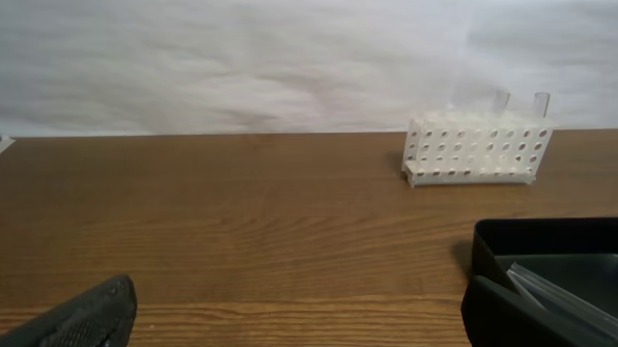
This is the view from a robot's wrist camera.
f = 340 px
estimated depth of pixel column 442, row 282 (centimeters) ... 32.9
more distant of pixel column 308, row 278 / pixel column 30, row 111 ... pixel column 30, row 111
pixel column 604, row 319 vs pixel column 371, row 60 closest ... pixel column 604, row 319
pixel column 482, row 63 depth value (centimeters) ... 59.3
